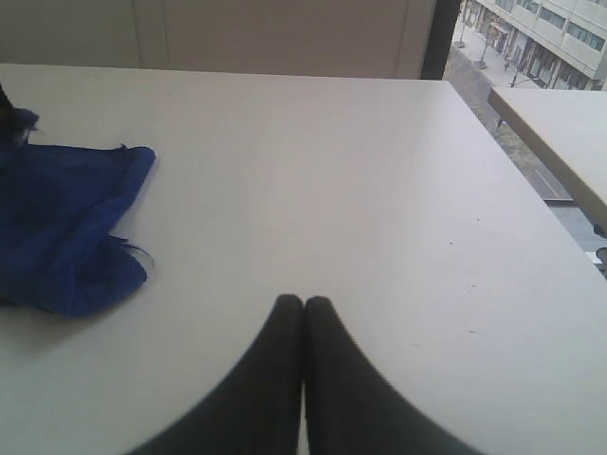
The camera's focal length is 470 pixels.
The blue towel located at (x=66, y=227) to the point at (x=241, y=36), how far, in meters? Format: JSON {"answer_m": 0.611}
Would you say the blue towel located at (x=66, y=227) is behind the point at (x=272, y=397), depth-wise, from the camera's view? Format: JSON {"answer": true}
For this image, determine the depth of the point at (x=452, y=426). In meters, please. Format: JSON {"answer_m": 0.269}
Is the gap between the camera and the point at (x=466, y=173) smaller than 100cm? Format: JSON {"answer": true}
